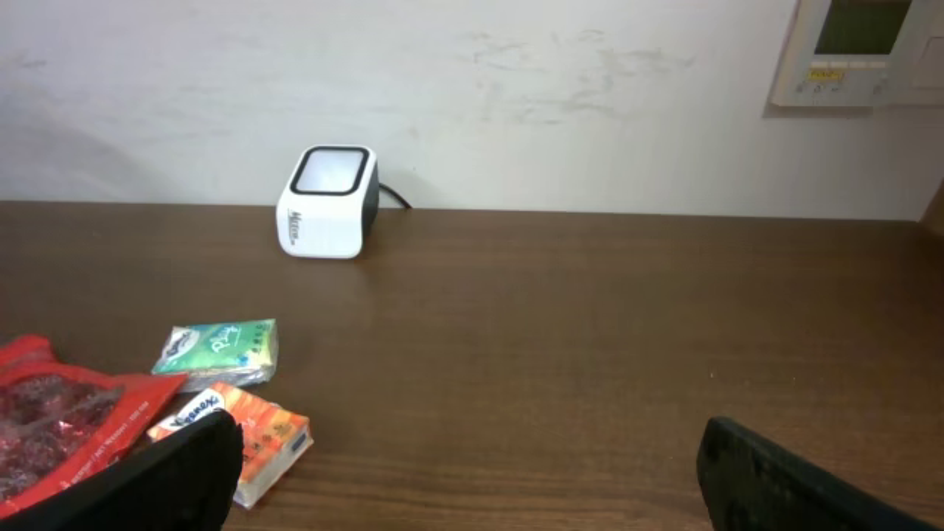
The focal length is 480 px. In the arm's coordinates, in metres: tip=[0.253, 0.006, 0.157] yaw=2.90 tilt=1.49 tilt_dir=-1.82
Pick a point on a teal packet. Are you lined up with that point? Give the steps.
Teal packet: at (227, 351)
Spot straight below the gripper: below the picture
Error right in the picture ≈ -0.168 m
Error up in the picture ≈ 0.196 m
Picture right, in the arm's axes = (cos(yaw), sin(yaw)) = (cos(2.90), sin(2.90)) = (-0.971, 0.239)
Picture up, in the arm's axes = (-sin(yaw), cos(yaw)) = (-0.239, -0.971)
Move = error right × picture right + error up × picture up = -0.168 × (-0.971, 0.239) + 0.196 × (-0.239, -0.971) = (0.116, -0.230) m
New position = tip + move = (0.253, 0.006) + (0.116, -0.230) = (0.369, -0.224) m
Length of the move = √(0.116² + (-0.230)²) = 0.258 m
Lined up (within 0.02 m)? 0.258 ≥ 0.02, so no
